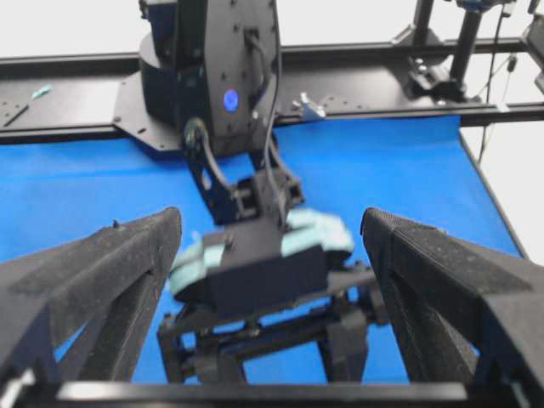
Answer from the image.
**is the camera less than 0.6 m away from point (346,55)**
no

**How much farther away does point (110,18) sit than point (115,85) in m?**
0.144

**How far off is point (185,219) from whoever took this picture in m?**
0.555

**At what distance from the camera does point (222,376) appear in m?**
0.292

**How far from the camera would you say point (104,322) is in m?**
0.134

**Find the depth of point (542,64). Report lengths in m.**
0.737

